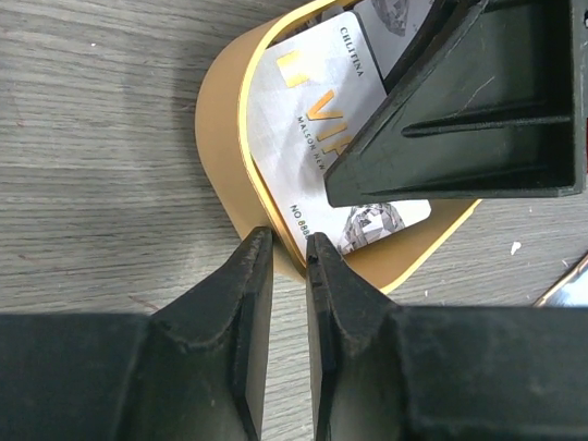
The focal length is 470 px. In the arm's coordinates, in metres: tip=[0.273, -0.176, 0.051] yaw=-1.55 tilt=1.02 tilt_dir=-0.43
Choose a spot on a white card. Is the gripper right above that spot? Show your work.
White card: pixel (316, 87)
Where the gripper would land: (287, 239)
Gap right in the picture ≈ 0.020 m
Gap up in the picture ≈ 0.053 m
Picture right, in the arm's axes = (cos(yaw), sin(yaw)) = (cos(-1.55), sin(-1.55)) = (0.021, -1.000)
Picture up, in the arm's axes = (-sin(yaw), cos(yaw)) = (1.000, 0.021)
Move = gap right · picture right + gap up · picture up = 0.020 · (0.021, -1.000) + 0.053 · (1.000, 0.021) = (0.053, -0.019) m
Goal = tip + move = (0.273, -0.176) + (0.053, -0.019) = (0.326, -0.195) m
Length of the move = √(0.053² + (-0.019)²) = 0.056 m
Lined up (within 0.02 m)? 0.056 ≥ 0.02, so no
